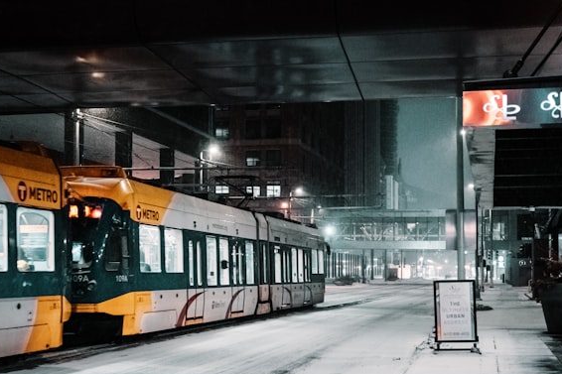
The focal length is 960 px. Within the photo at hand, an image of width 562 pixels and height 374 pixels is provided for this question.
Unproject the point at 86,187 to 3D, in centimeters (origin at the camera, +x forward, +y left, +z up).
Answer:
(2004, 409, -1)

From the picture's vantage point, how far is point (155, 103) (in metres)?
24.3

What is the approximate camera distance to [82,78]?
69.3 ft

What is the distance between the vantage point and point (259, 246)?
31.6m

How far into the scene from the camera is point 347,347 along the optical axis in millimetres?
19741

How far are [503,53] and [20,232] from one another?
10.0m

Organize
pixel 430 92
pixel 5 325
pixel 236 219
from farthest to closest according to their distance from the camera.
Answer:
pixel 236 219 > pixel 430 92 > pixel 5 325

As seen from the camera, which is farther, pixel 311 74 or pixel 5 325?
pixel 311 74

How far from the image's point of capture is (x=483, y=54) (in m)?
19.4

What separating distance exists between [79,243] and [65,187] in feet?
9.26

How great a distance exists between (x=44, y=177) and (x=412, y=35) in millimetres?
7081

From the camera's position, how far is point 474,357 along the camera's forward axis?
56.8 feet

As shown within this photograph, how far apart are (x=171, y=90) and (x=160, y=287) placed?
4.62 m

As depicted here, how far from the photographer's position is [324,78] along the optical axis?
2169 cm

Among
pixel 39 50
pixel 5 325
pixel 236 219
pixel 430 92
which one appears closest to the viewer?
pixel 5 325

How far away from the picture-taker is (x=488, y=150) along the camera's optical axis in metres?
19.3

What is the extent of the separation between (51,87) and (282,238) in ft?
48.4

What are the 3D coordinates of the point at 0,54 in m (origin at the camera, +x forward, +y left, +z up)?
(18.67, 5.52, 2.63)

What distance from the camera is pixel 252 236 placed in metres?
30.8

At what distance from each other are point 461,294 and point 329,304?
28.4 metres

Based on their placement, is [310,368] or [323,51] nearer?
[310,368]

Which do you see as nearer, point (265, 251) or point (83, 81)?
point (83, 81)

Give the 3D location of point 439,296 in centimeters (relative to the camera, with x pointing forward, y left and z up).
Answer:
(1869, -303, -210)
